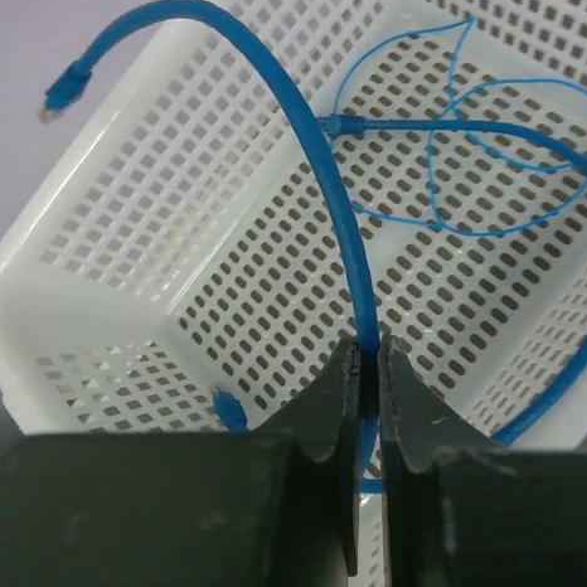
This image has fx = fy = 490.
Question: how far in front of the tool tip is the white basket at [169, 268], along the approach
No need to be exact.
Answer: 0.13 metres

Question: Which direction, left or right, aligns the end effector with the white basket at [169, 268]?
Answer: left

